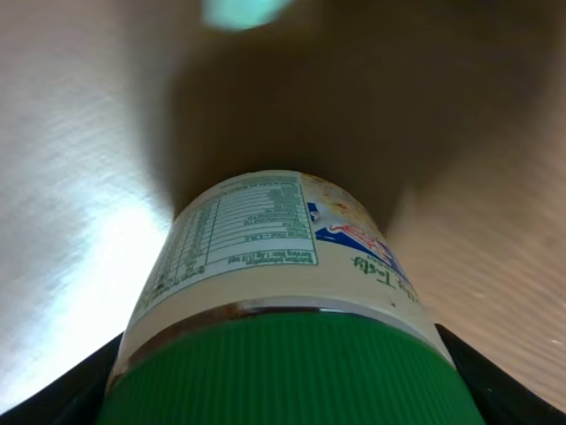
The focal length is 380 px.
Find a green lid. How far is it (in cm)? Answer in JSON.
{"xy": [282, 367], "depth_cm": 5.1}
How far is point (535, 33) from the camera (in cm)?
10.9
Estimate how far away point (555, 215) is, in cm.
13.6
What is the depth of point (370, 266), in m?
0.075
